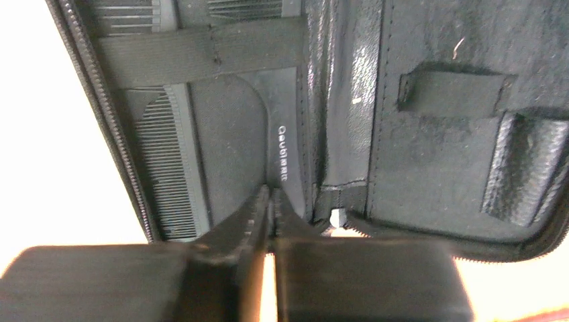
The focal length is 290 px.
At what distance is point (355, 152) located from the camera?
0.15 m

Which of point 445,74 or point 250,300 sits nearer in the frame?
point 250,300

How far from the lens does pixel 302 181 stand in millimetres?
148

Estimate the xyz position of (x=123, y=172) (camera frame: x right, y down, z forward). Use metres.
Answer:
(-0.071, 0.006, 0.127)

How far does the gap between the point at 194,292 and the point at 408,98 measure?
116mm

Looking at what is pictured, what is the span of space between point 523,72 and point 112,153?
0.562 feet

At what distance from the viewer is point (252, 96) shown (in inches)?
4.78

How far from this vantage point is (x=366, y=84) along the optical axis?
12.9 cm

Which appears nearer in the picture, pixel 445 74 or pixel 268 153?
pixel 445 74

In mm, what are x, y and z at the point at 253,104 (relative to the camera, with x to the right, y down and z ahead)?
(-12, -24, 123)

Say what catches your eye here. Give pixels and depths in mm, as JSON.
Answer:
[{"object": "labelled comb", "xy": [282, 134], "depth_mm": 132}]

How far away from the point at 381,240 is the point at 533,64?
0.12 m

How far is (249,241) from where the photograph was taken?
81 millimetres

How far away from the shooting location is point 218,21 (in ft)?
0.35

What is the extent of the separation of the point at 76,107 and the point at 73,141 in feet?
0.05

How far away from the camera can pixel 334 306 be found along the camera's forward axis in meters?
0.03

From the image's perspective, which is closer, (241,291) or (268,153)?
(241,291)

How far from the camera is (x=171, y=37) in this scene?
0.339 ft
